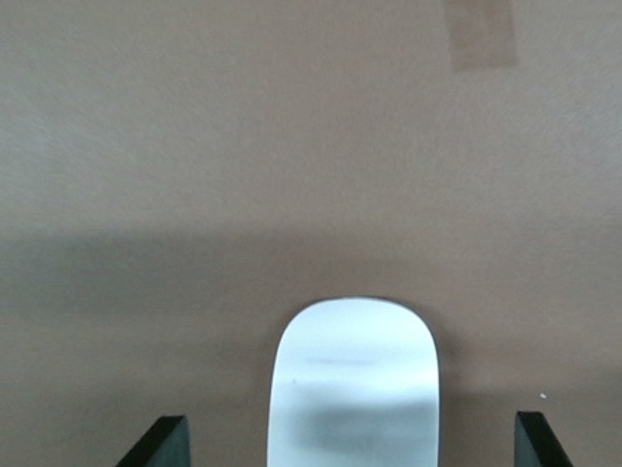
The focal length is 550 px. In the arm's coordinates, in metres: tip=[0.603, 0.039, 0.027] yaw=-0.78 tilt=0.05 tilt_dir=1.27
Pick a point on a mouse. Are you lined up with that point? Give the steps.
Mouse: at (354, 427)
Where the gripper would land: (360, 394)
Error right in the picture ~ -0.003 m
Error up in the picture ~ -0.011 m
Picture right, in the arm's axes = (cos(yaw), sin(yaw)) = (cos(-0.78), sin(-0.78)) = (0.711, -0.703)
Picture up, in the arm's axes = (-sin(yaw), cos(yaw)) = (0.703, 0.711)
Move = error right * picture right + error up * picture up = -0.003 * (0.711, -0.703) + (-0.011) * (0.703, 0.711) = (-0.010, -0.006) m
Target = tip + move = (0.603, 0.039) + (-0.010, -0.006) = (0.593, 0.033) m
Length of the move = sqrt((-0.010)**2 + (-0.006)**2) = 0.012 m
Lined up (within 0.02 m)? 0.012 < 0.02, so yes
